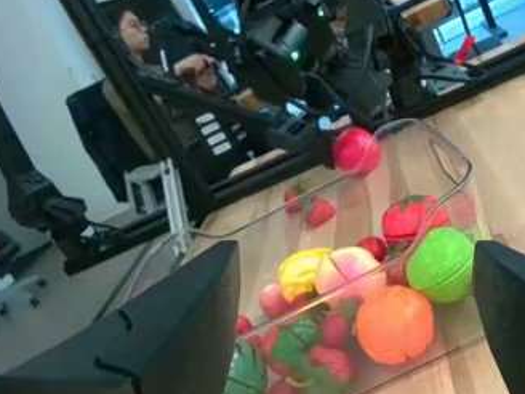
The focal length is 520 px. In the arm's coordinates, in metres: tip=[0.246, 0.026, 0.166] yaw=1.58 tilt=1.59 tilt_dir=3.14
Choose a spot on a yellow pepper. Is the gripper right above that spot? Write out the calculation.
Yellow pepper: pixel (296, 271)
Where the gripper would land: below the image
Gap right in the image ≈ -0.086 m
Gap up in the image ≈ 0.233 m
Image right, in the arm's axes = (cos(yaw), sin(yaw)) = (cos(1.58), sin(1.58)) = (-0.009, 1.000)
Image up, in the arm's axes = (-sin(yaw), cos(yaw)) = (-1.000, -0.009)
Move = gap right × image right + gap up × image up = -0.086 × (-0.009, 1.000) + 0.233 × (-1.000, -0.009) = (-0.232, -0.088) m
New position = tip + move = (0.246, 0.026) + (-0.232, -0.088) = (0.014, -0.062) m
Length of the move = √((-0.232)² + (-0.088)²) = 0.248 m
Lined up (within 0.02 m)? 0.248 ≥ 0.02, so no
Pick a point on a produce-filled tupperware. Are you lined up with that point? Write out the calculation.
Produce-filled tupperware: pixel (378, 314)
Where the gripper would land: below the image
Gap right in the image ≈ -0.035 m
Gap up in the image ≈ 0.165 m
Image right, in the arm's axes = (cos(yaw), sin(yaw)) = (cos(1.58), sin(1.58)) = (-0.009, 1.000)
Image up, in the arm's axes = (-sin(yaw), cos(yaw)) = (-1.000, -0.009)
Move = gap right × image right + gap up × image up = -0.035 × (-0.009, 1.000) + 0.165 × (-1.000, -0.009) = (-0.165, -0.036) m
New position = tip + move = (0.246, 0.026) + (-0.165, -0.036) = (0.081, -0.010) m
Length of the move = √((-0.165)² + (-0.036)²) = 0.169 m
Lined up (within 0.02 m)? 0.169 ≥ 0.02, so no
